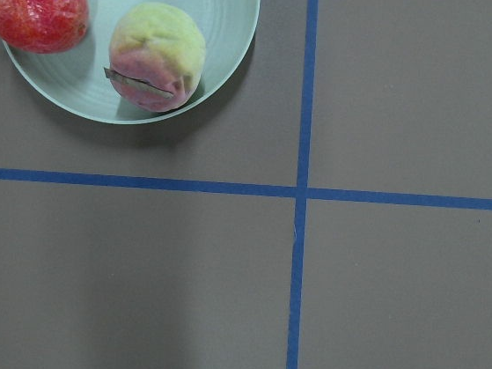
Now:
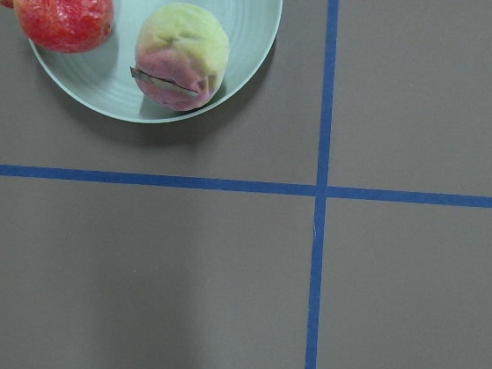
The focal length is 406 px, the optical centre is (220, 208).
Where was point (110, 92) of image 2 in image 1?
[87, 94]
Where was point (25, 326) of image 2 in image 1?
[2, 331]
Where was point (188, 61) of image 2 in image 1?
[162, 61]
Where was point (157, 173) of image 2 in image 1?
[135, 175]
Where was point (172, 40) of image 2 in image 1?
[145, 40]
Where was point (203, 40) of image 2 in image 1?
[177, 40]
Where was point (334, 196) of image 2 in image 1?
[315, 198]
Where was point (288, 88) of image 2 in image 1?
[267, 89]
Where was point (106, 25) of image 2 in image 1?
[81, 25]
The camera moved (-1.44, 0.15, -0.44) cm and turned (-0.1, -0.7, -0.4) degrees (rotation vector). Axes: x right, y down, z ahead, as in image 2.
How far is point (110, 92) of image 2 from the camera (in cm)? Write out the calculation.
Match in image 1: (87, 94)
Lens distortion: small
With the camera's turn undone = (87, 94) rotated by (0.1, 0.7, 0.4) degrees = (93, 93)
Disparity in x = 93 − 110 = -17 px
Pixels from centre = 93 − 220 = -127 px
Depth = (focal length × move right − pixels from centre × move ahead) / disparity = (406 × (-1.44) − (-127) × (-0.44)) / (-17) = (-584.64 − 55.88) / (-17) = -640.52 / (-17) = 37.7 cm
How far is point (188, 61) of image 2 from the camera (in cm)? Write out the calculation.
Match in image 1: (162, 61)
Lens distortion: small
With the camera's turn undone = (162, 61) rotated by (0.1, 0.7, 0.4) degrees = (168, 60)
Disparity in x = 168 − 188 = -20 px
Pixels from centre = 168 − 220 = -52 px
Depth = (focal length × move right − pixels from centre × move ahead) / disparity = (406 × (-1.44) − (-52) × (-0.44)) / (-20) = (-584.64 − 22.88) / (-20) = -607.52 / (-20) = 30.4 cm
